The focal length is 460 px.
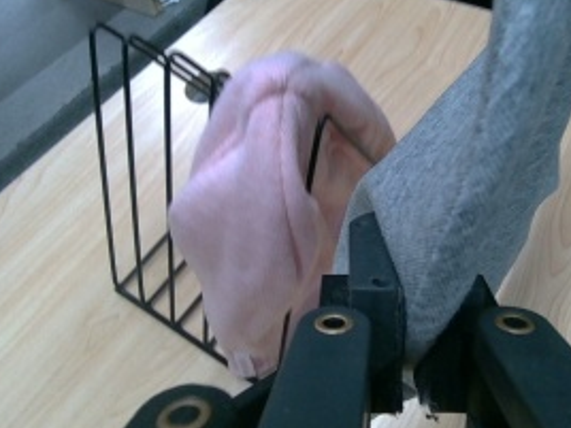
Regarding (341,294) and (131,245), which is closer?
(341,294)

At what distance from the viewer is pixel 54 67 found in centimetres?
156.1

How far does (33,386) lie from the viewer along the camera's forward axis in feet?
1.16

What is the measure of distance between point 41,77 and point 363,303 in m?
1.70

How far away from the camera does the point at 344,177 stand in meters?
0.24

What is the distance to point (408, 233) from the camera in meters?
0.09

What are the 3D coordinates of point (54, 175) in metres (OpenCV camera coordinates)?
(-0.214, -0.036, 0.467)

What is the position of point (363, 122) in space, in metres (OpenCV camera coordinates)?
(0.040, -0.047, 0.236)

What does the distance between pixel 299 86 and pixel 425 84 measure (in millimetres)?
304

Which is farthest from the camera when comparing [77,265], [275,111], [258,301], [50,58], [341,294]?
[50,58]

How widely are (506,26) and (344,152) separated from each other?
0.552 ft

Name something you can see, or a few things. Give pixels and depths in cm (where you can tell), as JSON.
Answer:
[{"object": "grey cloth", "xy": [478, 182], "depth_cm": 7.5}, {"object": "pink cloth", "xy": [265, 207], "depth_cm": 19.8}, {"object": "black wire rack", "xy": [139, 182]}]

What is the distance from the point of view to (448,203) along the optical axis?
0.08 m

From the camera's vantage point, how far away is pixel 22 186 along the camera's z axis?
1.531 ft

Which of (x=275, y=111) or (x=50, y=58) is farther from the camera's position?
(x=50, y=58)

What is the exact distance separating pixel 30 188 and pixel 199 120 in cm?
16.5

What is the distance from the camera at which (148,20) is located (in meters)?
1.65

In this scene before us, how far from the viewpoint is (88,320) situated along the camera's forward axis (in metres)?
0.37
